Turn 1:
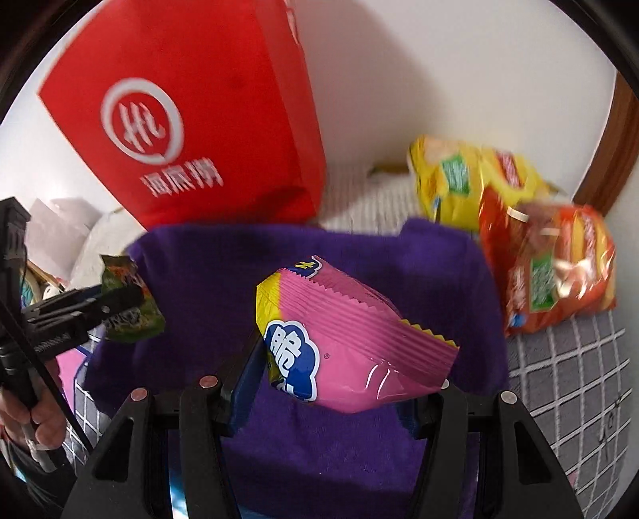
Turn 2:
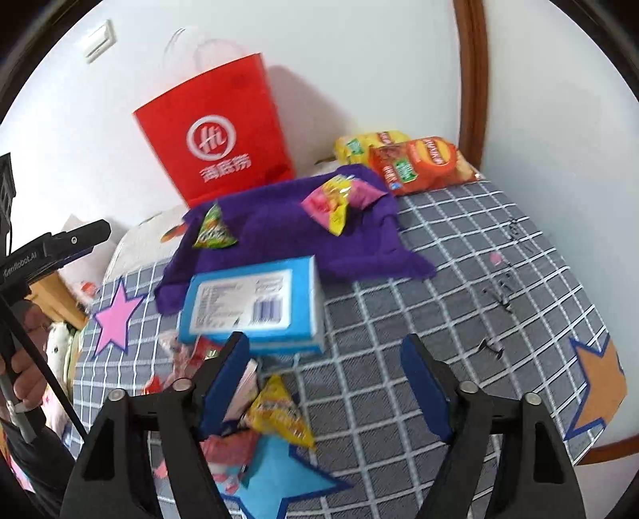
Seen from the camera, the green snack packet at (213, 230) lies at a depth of 35.4 cm.
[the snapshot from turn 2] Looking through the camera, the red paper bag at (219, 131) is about 33.1 cm away.
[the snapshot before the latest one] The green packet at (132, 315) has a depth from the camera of 15.4 cm.
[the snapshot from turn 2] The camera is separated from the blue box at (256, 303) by 23.4 cm.
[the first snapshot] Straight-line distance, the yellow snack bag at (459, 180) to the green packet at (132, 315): 30.0 cm.
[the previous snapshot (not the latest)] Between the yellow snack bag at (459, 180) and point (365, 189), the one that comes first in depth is the yellow snack bag at (459, 180).
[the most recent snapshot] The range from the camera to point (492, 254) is 28.1 cm.
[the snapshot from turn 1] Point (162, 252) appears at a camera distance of 22.9 cm.
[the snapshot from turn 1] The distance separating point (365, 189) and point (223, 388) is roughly 24.5 cm.
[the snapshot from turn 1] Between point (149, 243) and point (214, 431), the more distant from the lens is point (149, 243).
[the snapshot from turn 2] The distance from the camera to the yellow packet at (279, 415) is 18.7 cm.
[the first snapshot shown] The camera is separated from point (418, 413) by 6.5 cm.
